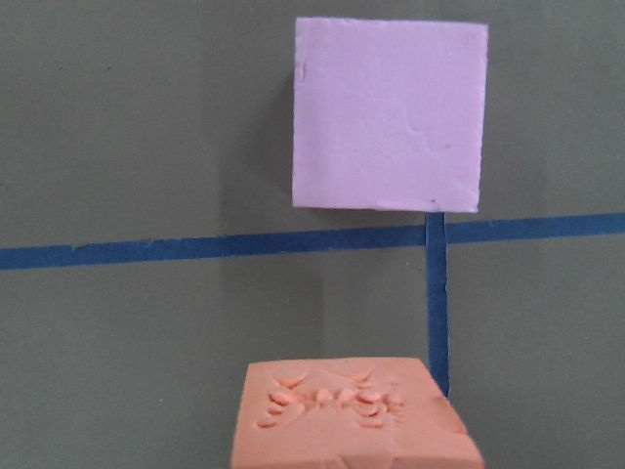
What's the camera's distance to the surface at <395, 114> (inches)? 5.8 in
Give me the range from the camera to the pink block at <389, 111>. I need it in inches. 5.8 in
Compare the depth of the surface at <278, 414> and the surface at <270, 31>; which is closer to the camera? the surface at <278, 414>
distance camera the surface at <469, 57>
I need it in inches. 5.8 in
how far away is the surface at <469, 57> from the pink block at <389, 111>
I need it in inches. 1.2 in
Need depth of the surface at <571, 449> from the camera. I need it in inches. 9.0 in
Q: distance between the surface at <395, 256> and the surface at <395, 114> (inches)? 3.3 in
